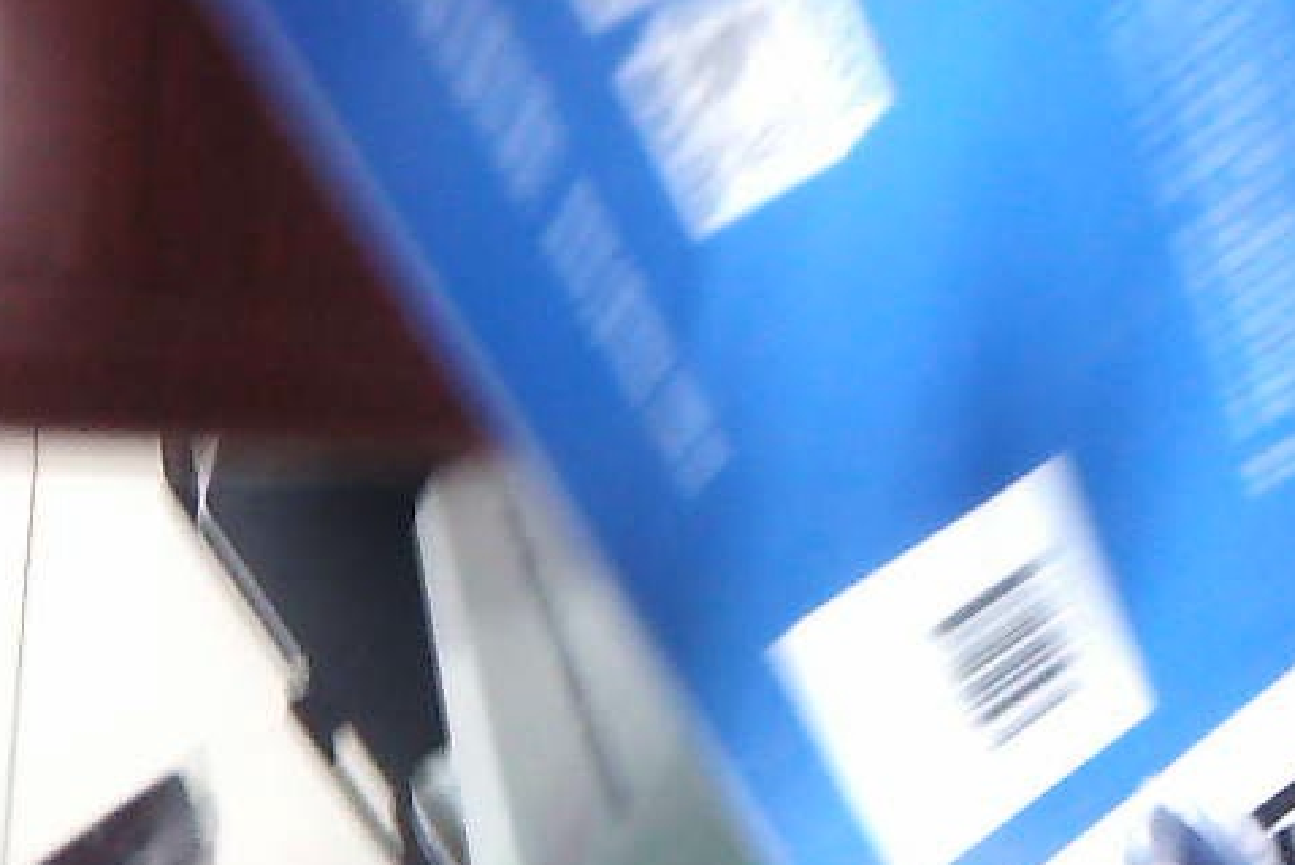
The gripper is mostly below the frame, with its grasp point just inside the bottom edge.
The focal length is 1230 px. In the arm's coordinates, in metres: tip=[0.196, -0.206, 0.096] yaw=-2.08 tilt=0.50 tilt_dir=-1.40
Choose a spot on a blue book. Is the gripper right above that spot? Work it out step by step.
Blue book: pixel (1001, 166)
Spot straight below the gripper: (545, 616)
Gap right in the image ≈ 0.053 m
Gap up in the image ≈ 0.049 m
Image right, in the arm's axes = (cos(yaw), sin(yaw)) = (cos(-2.08), sin(-2.08)) = (-0.487, -0.873)
Image up, in the arm's axes = (-sin(yaw), cos(yaw)) = (0.873, -0.487)
Move = gap right × image right + gap up × image up = 0.053 × (-0.487, -0.873) + 0.049 × (0.873, -0.487) = (0.017, -0.070) m
Target = tip + move = (0.196, -0.206) + (0.017, -0.070) = (0.213, -0.276) m
Length of the move = √(0.017² + (-0.070)²) = 0.072 m
Lined up (within 0.02 m)? 0.072 ≥ 0.02, so no
